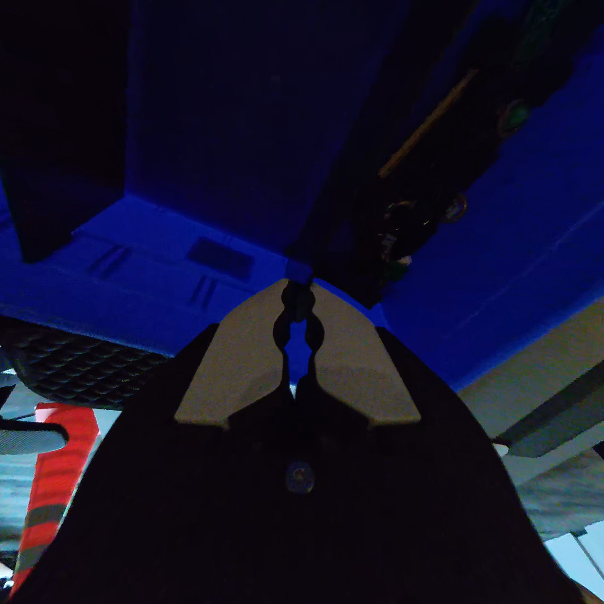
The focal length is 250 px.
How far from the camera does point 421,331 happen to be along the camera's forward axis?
0.548 ft

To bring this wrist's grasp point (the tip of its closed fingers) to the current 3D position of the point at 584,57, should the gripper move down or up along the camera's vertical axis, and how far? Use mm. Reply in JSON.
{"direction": "up", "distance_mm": 108}

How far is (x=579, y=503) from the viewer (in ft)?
9.148

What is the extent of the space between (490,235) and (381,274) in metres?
0.073

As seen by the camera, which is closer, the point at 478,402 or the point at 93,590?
the point at 93,590

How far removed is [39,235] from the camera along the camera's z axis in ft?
0.344

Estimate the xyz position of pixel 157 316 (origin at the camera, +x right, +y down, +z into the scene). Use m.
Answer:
(-0.068, 0.007, 0.119)

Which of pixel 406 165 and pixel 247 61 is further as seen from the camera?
pixel 406 165

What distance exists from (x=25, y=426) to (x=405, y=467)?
0.641m

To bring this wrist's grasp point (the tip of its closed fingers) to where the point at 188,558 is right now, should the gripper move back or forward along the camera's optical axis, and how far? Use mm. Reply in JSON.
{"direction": "back", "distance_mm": 104}

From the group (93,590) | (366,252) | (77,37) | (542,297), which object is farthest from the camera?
(366,252)

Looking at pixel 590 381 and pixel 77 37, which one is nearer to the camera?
pixel 77 37

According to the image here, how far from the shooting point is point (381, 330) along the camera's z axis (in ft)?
0.304

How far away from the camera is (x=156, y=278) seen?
0.432 feet

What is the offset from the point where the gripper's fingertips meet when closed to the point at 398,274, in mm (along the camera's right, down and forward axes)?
(76, -11, 52)

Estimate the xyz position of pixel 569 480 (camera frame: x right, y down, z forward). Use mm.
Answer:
(2498, 1666, 2368)

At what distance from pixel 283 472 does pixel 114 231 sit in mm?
148

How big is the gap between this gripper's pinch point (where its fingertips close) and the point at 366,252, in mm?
72

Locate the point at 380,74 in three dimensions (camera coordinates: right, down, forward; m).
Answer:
(0.041, -0.118, 0.132)

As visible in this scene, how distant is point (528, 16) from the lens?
0.117 metres

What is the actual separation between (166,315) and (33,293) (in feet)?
0.155

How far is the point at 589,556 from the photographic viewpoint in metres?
3.135

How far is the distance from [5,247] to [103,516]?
0.121 meters

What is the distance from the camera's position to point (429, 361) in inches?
6.17

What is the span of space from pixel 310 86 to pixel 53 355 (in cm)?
29.1

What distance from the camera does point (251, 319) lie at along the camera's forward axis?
9.7cm

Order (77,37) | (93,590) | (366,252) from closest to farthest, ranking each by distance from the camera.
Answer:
1. (93,590)
2. (77,37)
3. (366,252)
